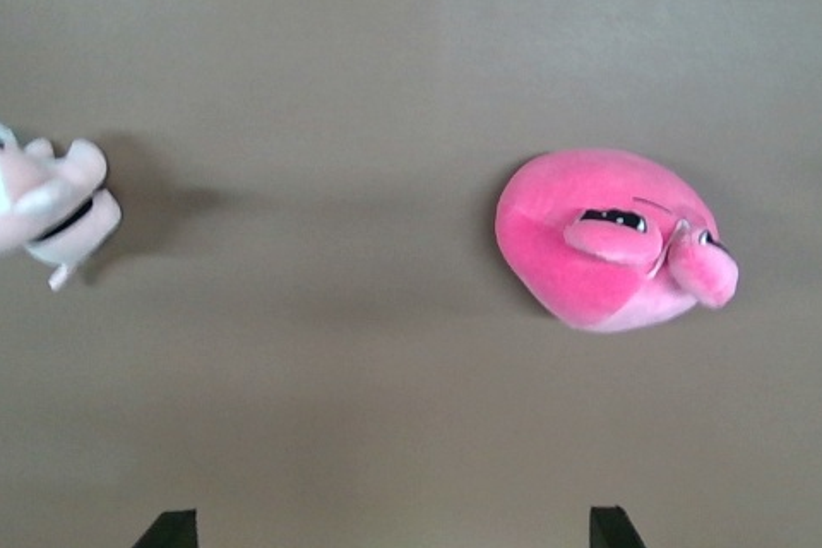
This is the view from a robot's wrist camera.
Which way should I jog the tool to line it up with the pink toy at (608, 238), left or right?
Right.

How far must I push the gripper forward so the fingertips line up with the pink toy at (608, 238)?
Approximately 28.0 cm.

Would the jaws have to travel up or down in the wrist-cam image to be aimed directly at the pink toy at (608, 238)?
Up.

